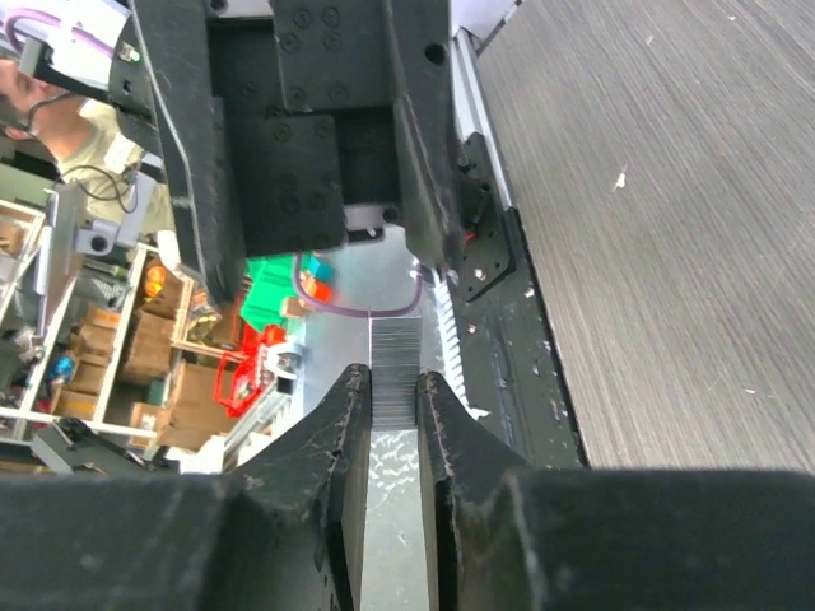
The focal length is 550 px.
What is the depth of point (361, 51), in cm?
19.4
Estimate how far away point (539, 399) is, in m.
0.434
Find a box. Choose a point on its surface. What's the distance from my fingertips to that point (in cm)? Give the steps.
Where the fingertips would meet: at (394, 379), depth ≈ 14.9 cm
Box: at (148, 357), depth ≈ 361.9 cm
Ahead = object depth - fingertip depth = 361.9 - 14.9 = 347.0 cm
Right of the fingertips ≈ -169.7 cm
Down from the fingertips ≈ 27.7 cm
Distance = √(ahead² + right² + down²) = √(347.0² + (-169.7)² + 27.7²) = 387.3 cm
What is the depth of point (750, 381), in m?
0.304
